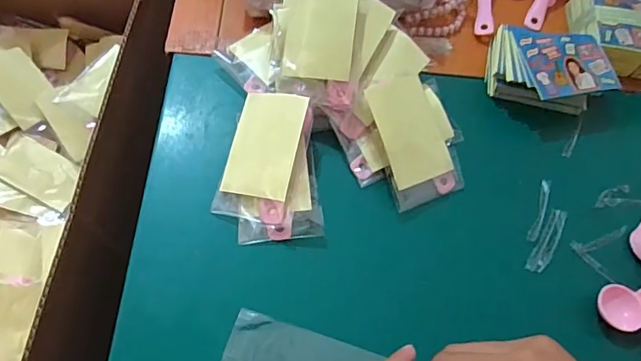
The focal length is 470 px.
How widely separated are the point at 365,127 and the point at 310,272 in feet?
0.449

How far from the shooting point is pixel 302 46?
417 millimetres

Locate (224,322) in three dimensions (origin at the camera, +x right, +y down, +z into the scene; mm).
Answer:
(-72, 107, 356)

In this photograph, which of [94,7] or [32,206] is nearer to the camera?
[32,206]

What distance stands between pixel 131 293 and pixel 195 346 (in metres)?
0.064

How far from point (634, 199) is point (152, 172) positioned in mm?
441

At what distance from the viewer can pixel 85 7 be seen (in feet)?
2.600

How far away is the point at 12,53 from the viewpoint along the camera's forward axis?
57.4 centimetres

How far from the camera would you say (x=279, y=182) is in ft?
1.282

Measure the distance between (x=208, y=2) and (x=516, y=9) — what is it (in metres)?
0.344

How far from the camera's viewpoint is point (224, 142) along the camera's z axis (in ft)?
1.411

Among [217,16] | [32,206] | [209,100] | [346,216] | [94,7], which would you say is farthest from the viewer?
[94,7]

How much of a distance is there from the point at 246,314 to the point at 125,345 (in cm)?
8.7

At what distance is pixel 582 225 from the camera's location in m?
0.423

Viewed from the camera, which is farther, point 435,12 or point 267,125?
point 435,12

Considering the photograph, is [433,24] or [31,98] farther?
[31,98]

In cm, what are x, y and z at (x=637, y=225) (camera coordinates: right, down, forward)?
(29.0, 4.1, 43.4)

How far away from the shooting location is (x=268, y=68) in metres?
0.448

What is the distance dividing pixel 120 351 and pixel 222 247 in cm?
10.3

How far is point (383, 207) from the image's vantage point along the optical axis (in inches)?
16.32

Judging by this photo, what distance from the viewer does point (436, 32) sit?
1.660ft

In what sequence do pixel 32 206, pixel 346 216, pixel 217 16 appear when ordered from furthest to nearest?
pixel 32 206 → pixel 217 16 → pixel 346 216

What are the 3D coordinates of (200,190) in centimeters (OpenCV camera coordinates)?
(-10.3, 0.8, 40.5)
